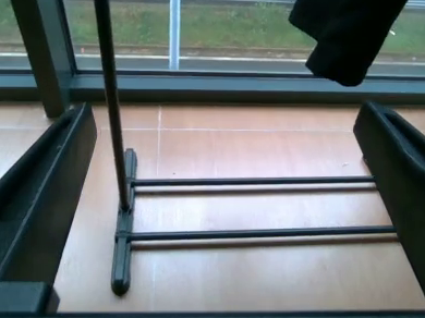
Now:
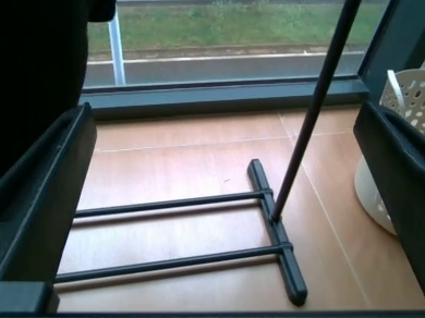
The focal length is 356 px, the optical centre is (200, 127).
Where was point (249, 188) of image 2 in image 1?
[358, 175]
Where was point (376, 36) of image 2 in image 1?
out of view
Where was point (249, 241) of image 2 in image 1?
[364, 220]
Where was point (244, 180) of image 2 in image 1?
[353, 167]
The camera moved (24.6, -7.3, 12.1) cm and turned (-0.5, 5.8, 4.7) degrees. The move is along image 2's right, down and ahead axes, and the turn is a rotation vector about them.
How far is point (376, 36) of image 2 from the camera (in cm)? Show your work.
Match in image 1: out of view, so can't triangulate
Depth by eye ~ 120.5 cm
